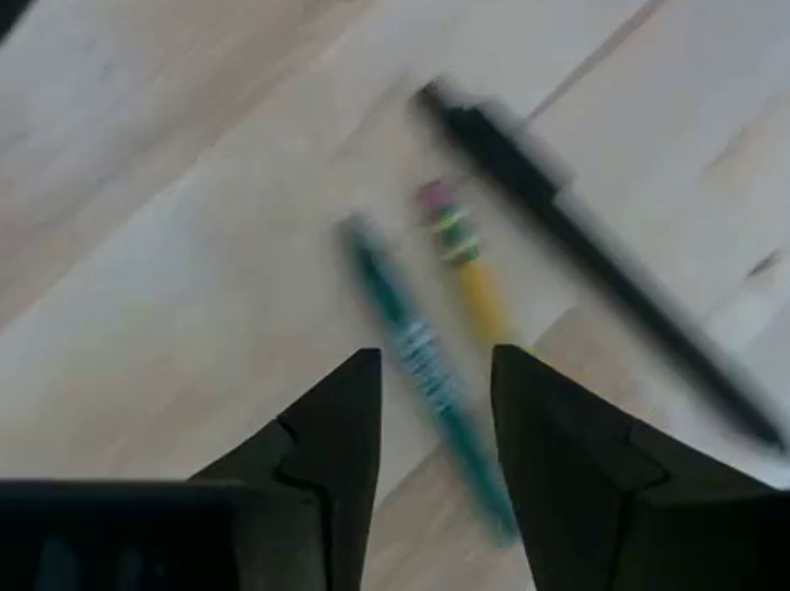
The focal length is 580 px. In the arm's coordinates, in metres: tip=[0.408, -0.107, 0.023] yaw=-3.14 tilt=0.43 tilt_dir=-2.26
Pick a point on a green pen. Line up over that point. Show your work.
Green pen: at (420, 368)
Spot straight below the gripper: (401, 354)
Offset right in the picture ≈ 0.005 m
Offset up in the picture ≈ -0.004 m
Picture right, in the arm's axes = (cos(yaw), sin(yaw)) = (cos(-3.14), sin(-3.14)) = (-1.000, -0.002)
Picture up, in the arm's axes = (-sin(yaw), cos(yaw)) = (0.002, -1.000)
Move = offset right × picture right + offset up × picture up = 0.005 × (-1.000, -0.002) + (-0.004) × (0.002, -1.000) = (-0.005, 0.004) m
Target = tip + move = (0.408, -0.107) + (-0.005, 0.004) = (0.403, -0.103) m
Length of the move = √((-0.005)² + 0.004²) = 0.006 m
Lined up before moving (within 0.02 m)? 0.006 < 0.02, so yes
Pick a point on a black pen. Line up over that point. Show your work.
Black pen: at (620, 276)
Spot straight below the gripper: (401, 354)
Offset right in the picture ≈ 0.057 m
Offset up in the picture ≈ 0.017 m
Picture right, in the arm's axes = (cos(yaw), sin(yaw)) = (cos(-3.14), sin(-3.14)) = (-1.000, -0.002)
Picture up, in the arm's axes = (-sin(yaw), cos(yaw)) = (0.002, -1.000)
Move = offset right × picture right + offset up × picture up = 0.057 × (-1.000, -0.002) + 0.017 × (0.002, -1.000) = (-0.057, -0.017) m
Target = tip + move = (0.408, -0.107) + (-0.057, -0.017) = (0.351, -0.124) m
Length of the move = √((-0.057)² + (-0.017)²) = 0.059 m
Lined up before moving (within 0.02 m)? 0.059 ≥ 0.02, so no
